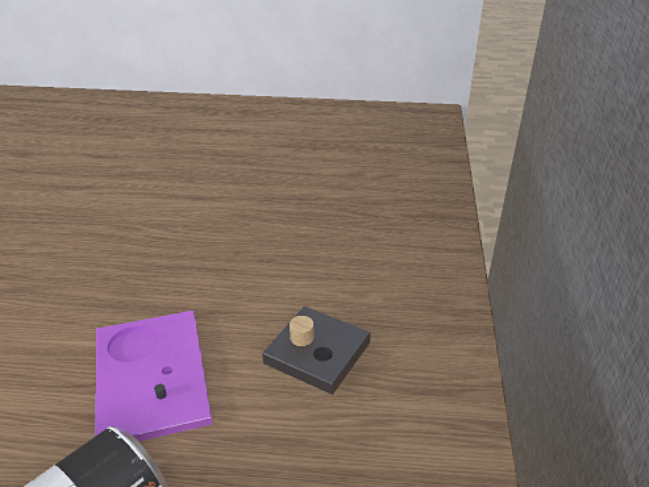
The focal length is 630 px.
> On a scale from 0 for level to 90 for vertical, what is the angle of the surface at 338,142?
0°
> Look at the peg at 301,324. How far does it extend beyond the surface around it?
1.6 cm
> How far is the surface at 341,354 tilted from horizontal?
0°
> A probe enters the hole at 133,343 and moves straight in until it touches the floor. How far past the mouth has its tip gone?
0.5 cm
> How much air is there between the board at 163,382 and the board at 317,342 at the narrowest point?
4.9 cm
